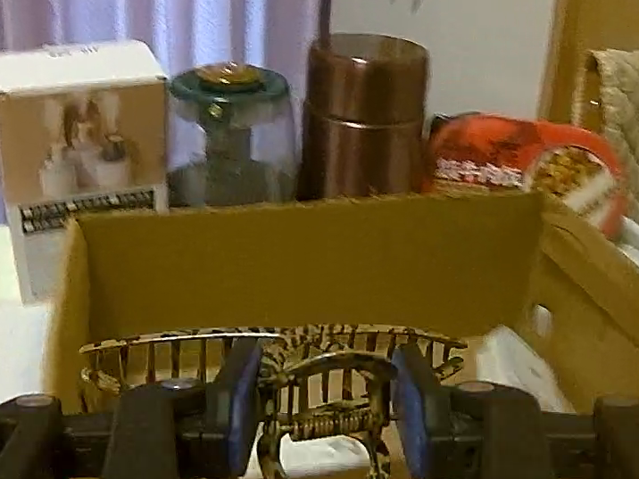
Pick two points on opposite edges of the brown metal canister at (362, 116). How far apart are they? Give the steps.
Physical span ≈ 10.4 cm
Opposite edges: (304, 115), (423, 119)
Span in the image = √((423 − 304)² + (119 − 115)²) = 119 px
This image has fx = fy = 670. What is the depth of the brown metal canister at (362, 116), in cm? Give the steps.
Distance = focal length × physical span ÷ span in the image = 670 × 10.4 ÷ 119 = 58.6 cm
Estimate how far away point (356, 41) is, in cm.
58.4
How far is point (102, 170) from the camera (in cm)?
48.3
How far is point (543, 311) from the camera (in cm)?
47.7
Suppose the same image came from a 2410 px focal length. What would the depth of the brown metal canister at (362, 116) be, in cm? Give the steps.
Distance = focal length × physical span ÷ span in the image = 2410 × 10.4 ÷ 119 = 210.6 cm
